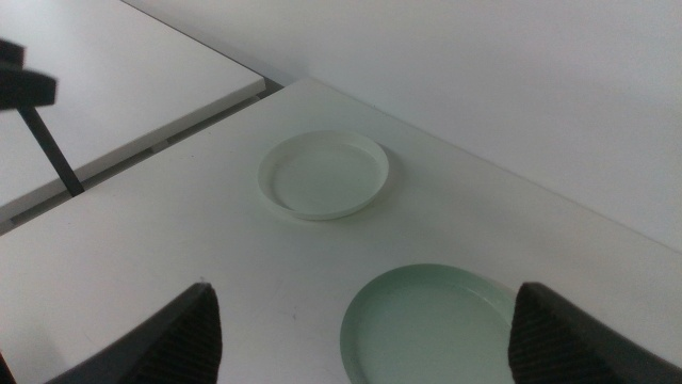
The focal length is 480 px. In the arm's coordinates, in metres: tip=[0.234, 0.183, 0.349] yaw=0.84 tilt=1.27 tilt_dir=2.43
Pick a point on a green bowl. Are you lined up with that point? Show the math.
Green bowl: at (437, 320)
Going straight down, the gripper lands: below the image
Error right in the image ≈ 0.077 m
Error up in the image ≈ 0.247 m
Image right, in the arm's axes = (cos(yaw), sin(yaw)) = (cos(0.84), sin(0.84)) = (0.667, 0.745)
Image up, in the arm's axes = (-sin(yaw), cos(yaw)) = (-0.745, 0.667)
Move = error right · image right + error up · image up = 0.077 · (0.667, 0.745) + 0.247 · (-0.745, 0.667) = (-0.133, 0.222) m
Goal = tip + move = (0.234, 0.183) + (-0.133, 0.222) = (0.101, 0.405) m
Distance to move = √((-0.133)² + 0.222²) = 0.259 m
Lined up (within 0.02 m)? 0.259 ≥ 0.02, so no
